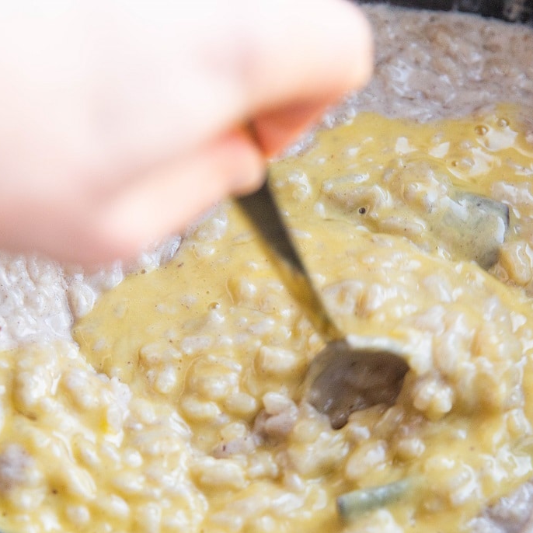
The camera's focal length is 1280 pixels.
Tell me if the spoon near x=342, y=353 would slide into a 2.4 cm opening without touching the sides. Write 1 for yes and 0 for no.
0
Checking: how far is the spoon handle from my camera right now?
Approximately 45.6 cm.
